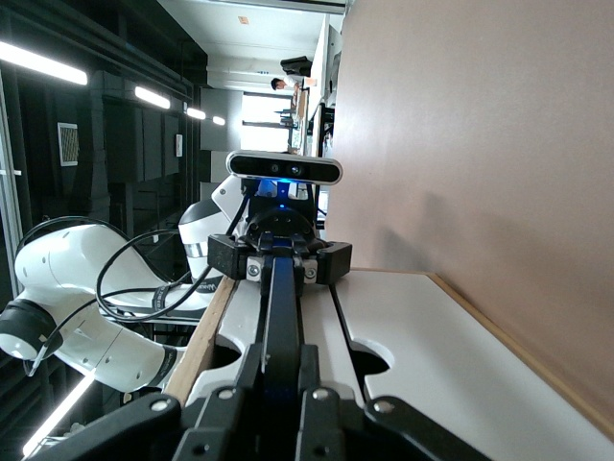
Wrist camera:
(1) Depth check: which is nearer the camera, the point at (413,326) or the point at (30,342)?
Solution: the point at (413,326)
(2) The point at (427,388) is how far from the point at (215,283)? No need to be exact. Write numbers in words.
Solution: thirty-six centimetres
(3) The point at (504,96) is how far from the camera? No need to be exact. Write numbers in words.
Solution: twenty-seven centimetres
